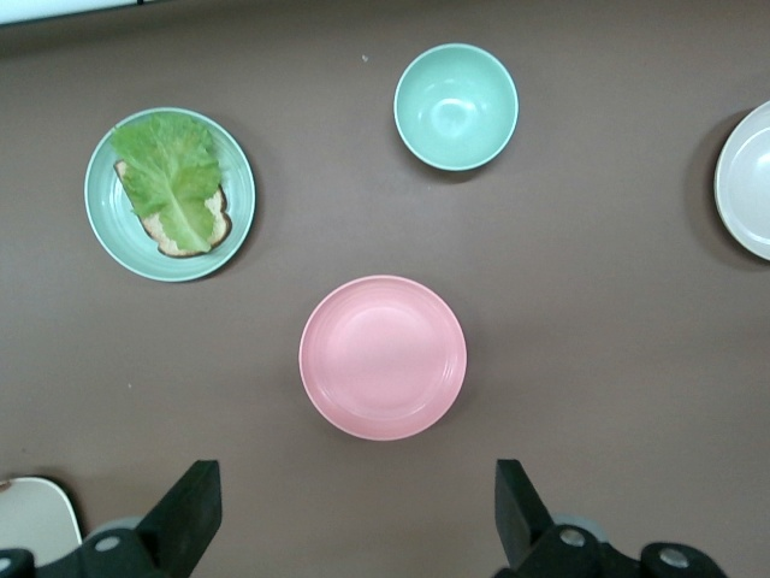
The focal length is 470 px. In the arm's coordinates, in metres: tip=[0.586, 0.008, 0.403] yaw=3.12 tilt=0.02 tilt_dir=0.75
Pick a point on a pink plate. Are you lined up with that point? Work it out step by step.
Pink plate: at (383, 354)
Where the gripper would land: (384, 311)
Error right in the picture: about -0.003 m
Error up in the picture: about -0.053 m
Picture right, in the arm's axes = (cos(yaw), sin(yaw)) = (cos(3.12), sin(3.12)) = (-1.000, 0.022)
Picture up, in the arm's axes = (-sin(yaw), cos(yaw)) = (-0.022, -1.000)
Move = error right * picture right + error up * picture up = -0.003 * (-1.000, 0.022) + (-0.053) * (-0.022, -1.000) = (0.004, 0.053) m
Goal = tip + move = (0.586, 0.008) + (0.004, 0.053) = (0.590, 0.061) m
Length of the move = sqrt(0.004^2 + 0.053^2) = 0.053 m
Lined up (within 0.02 m)? 0.053 >= 0.02, so no
